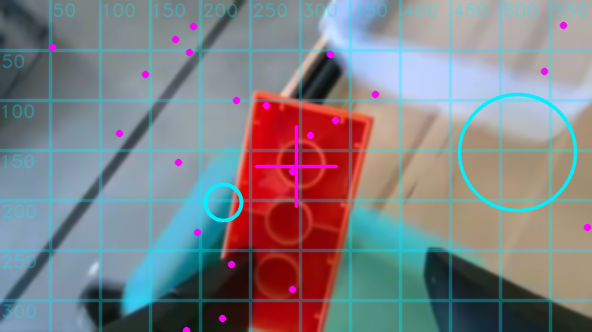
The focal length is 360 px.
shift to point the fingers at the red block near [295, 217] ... Left by 16 millimetres; up by 15 millimetres
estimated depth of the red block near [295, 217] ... 107 millimetres
